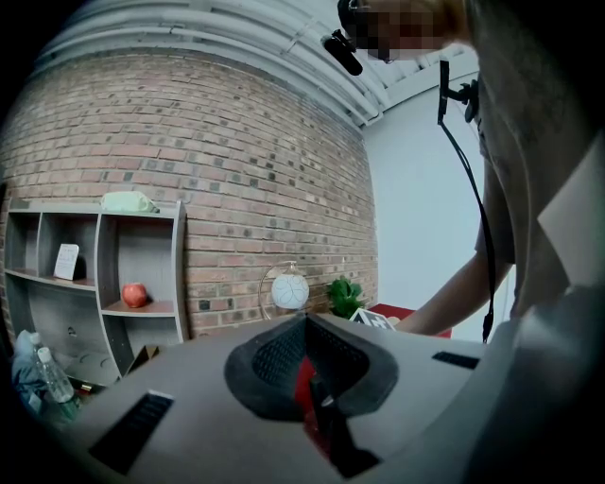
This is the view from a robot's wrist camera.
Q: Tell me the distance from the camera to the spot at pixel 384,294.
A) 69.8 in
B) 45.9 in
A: B) 45.9 in
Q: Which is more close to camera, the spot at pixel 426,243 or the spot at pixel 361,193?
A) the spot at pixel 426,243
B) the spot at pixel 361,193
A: A) the spot at pixel 426,243
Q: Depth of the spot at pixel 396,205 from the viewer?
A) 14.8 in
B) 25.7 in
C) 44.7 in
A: C) 44.7 in
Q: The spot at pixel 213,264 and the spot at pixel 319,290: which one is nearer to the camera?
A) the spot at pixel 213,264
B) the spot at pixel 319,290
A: A) the spot at pixel 213,264
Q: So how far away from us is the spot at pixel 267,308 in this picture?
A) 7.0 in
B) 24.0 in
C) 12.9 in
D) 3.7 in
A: B) 24.0 in
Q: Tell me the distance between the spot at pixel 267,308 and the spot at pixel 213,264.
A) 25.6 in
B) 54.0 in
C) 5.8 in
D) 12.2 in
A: D) 12.2 in
